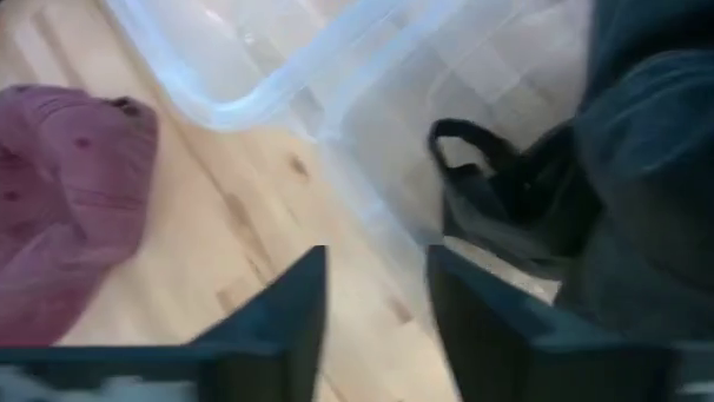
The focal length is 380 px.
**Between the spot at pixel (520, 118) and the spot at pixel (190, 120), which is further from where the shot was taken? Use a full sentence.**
Of the spot at pixel (190, 120) and the spot at pixel (520, 118), the one with the larger depth is the spot at pixel (190, 120).

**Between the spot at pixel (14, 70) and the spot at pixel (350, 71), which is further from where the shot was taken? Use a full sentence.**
Of the spot at pixel (350, 71) and the spot at pixel (14, 70), the one with the larger depth is the spot at pixel (14, 70).

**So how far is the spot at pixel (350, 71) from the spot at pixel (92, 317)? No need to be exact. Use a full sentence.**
In the real scene, the spot at pixel (350, 71) and the spot at pixel (92, 317) are separated by 334 mm, point to point.

